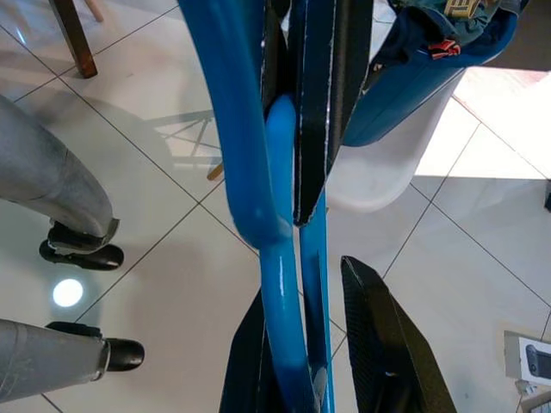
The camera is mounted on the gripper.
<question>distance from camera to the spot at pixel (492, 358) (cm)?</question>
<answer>100.6 cm.</answer>
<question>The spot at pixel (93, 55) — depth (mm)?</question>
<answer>I'd say 1039 mm.</answer>
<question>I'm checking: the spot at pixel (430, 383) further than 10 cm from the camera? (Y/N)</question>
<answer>N.</answer>
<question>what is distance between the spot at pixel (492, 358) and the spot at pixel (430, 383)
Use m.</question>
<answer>They're about 1.191 m apart.</answer>
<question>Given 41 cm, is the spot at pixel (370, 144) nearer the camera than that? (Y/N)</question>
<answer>N.</answer>
